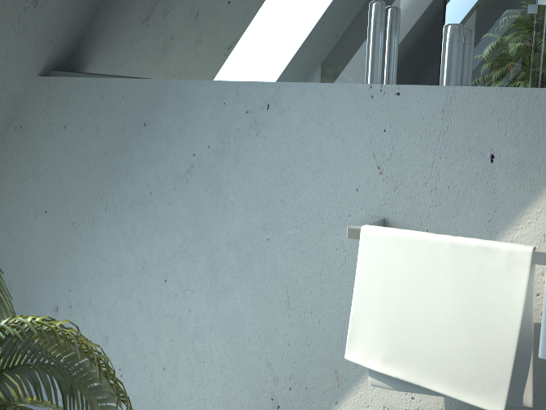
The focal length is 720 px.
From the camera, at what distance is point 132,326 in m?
2.47

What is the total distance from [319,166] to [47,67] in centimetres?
112

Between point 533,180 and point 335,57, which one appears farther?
point 335,57

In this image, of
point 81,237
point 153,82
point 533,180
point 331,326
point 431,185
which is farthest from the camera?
point 81,237

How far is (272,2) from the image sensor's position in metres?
2.21

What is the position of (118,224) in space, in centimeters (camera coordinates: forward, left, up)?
(245, 53, -7)

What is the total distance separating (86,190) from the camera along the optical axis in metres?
2.50

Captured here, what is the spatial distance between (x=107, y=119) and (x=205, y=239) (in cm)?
54

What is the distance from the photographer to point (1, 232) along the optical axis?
2.72 meters

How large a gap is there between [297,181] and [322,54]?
39 cm

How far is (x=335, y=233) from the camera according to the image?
2.08 m

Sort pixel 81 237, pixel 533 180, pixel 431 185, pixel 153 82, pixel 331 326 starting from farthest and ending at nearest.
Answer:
pixel 81 237
pixel 153 82
pixel 331 326
pixel 431 185
pixel 533 180

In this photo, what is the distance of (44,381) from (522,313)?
1082mm

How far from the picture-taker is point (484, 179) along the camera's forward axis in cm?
187

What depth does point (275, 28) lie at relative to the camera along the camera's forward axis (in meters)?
2.22

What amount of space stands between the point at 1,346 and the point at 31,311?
46.0 inches

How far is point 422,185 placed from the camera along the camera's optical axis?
194 centimetres

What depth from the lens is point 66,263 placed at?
258 centimetres

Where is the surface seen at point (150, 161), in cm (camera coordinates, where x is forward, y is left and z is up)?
(235, 40, 14)

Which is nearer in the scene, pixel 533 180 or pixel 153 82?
pixel 533 180

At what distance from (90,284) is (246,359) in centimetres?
66

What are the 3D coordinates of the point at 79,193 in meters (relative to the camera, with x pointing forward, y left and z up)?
(2.51, 0.68, 0.04)

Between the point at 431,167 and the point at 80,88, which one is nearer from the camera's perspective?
the point at 431,167
